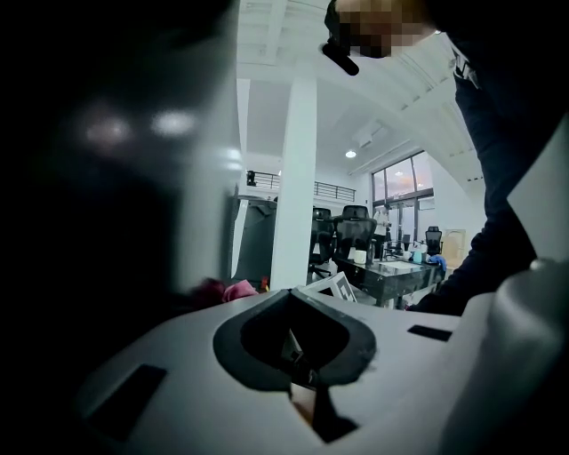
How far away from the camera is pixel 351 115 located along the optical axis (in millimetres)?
3589

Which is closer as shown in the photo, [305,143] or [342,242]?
[305,143]

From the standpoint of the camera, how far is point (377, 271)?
68.8 centimetres

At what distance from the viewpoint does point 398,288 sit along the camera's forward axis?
1.936ft

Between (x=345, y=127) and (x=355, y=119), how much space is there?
497mm

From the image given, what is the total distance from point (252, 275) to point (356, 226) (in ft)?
4.222

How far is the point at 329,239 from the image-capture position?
1.897 m

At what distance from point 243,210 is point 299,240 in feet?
2.175

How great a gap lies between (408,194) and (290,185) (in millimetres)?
6036

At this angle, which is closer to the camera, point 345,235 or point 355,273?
point 355,273

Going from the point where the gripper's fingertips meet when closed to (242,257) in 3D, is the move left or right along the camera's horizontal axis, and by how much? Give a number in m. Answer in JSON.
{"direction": "left", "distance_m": 0.431}

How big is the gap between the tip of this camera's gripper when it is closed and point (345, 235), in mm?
1690

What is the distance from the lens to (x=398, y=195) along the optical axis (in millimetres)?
4763

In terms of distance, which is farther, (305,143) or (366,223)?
(366,223)

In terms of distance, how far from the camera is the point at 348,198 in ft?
23.249

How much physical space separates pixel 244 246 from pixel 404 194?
6329 mm

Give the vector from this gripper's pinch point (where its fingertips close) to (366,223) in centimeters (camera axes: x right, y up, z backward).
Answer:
(92.5, 6.5, -136.1)

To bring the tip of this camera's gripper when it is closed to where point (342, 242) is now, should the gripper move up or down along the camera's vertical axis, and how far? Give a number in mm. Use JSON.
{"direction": "down", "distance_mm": 177}

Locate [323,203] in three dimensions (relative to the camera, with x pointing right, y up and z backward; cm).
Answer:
(183.4, 112.9, -689.3)

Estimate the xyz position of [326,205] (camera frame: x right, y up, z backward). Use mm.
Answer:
(2035, 996, -6930)

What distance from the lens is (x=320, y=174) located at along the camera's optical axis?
6722 millimetres

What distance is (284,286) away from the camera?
2.696 feet

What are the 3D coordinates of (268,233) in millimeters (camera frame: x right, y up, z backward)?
(-188, -82, -1240)

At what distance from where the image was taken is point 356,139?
15.477 ft

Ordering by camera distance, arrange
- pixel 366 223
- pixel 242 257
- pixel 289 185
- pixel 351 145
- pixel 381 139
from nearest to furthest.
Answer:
pixel 289 185 < pixel 242 257 < pixel 366 223 < pixel 381 139 < pixel 351 145

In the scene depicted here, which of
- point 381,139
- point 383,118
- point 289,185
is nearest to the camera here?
point 289,185

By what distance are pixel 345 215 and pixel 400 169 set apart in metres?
5.751
